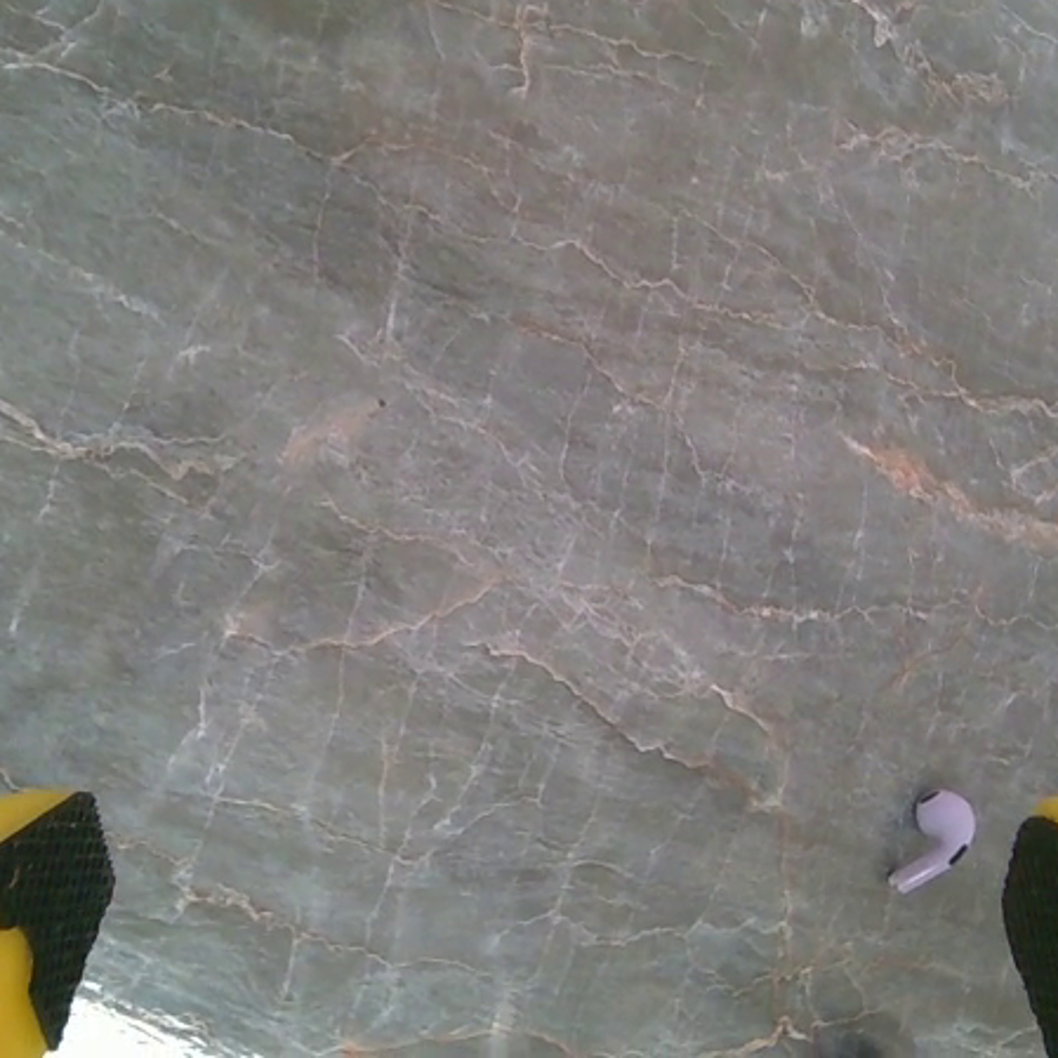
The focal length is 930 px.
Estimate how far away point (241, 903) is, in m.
0.20
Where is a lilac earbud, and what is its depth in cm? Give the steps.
Position in the image: (946, 816)
Edges: (921, 884), (954, 793)
Span in pixels = sqrt((954 - 921)^2 + (884 - 793)^2) = 97 px
Real span: about 2.8 cm
Depth = focal length * real span / span in pixels = 930 * 2.8 / 97 = 26.8 cm
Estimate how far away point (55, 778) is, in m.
0.19
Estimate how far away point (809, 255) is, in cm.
25.2
